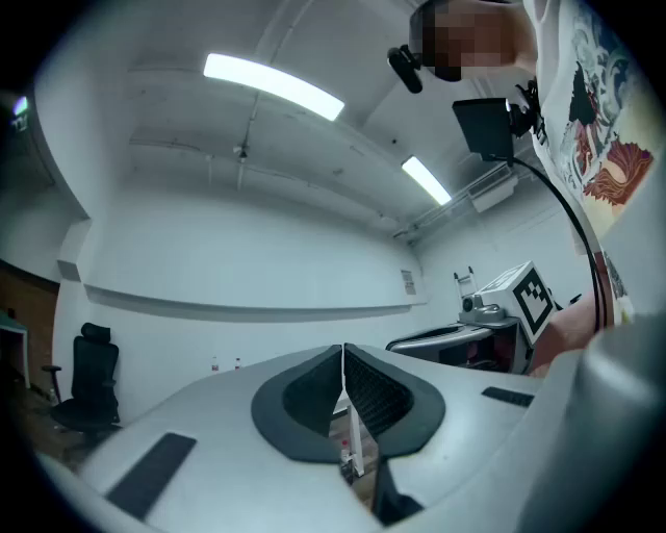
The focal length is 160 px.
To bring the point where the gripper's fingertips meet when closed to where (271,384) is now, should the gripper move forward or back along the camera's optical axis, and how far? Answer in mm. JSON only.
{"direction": "back", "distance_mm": 52}

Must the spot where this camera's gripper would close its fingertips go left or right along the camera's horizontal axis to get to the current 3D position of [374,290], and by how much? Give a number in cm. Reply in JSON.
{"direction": "right", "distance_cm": 56.6}

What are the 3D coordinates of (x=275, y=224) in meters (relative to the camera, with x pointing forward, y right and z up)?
(2.017, -0.869, 0.562)

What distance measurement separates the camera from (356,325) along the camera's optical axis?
2294 mm

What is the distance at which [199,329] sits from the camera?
1.246 metres

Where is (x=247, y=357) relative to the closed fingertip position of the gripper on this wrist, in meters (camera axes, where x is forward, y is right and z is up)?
(1.295, -0.991, -0.929)

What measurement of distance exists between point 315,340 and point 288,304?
1.976 feet

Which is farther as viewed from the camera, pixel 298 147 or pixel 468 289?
pixel 468 289

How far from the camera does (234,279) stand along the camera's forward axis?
4.975ft

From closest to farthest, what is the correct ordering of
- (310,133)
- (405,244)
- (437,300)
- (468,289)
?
(310,133)
(468,289)
(437,300)
(405,244)

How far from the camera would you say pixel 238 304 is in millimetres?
1452

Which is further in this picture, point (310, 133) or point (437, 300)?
point (437, 300)

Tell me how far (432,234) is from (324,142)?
10.209 ft

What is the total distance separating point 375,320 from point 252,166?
2857 mm

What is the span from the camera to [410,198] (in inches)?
108.12

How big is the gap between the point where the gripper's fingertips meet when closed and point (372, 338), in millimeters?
2547

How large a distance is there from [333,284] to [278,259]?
32.00 inches

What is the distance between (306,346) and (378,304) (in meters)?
1.301

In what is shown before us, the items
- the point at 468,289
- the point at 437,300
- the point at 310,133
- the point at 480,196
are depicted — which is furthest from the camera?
the point at 437,300

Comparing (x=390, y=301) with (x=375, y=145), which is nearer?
(x=375, y=145)

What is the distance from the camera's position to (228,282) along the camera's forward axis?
4.817 ft

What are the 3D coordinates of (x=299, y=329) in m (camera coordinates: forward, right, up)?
(1.835, -0.495, -0.788)

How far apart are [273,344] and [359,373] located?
1895 millimetres

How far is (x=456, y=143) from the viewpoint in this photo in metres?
1.746

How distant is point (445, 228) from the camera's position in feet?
10.492

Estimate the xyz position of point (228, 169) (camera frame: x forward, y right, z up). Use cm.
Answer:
(163.5, -145.9, 127.3)

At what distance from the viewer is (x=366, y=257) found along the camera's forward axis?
2.751 metres
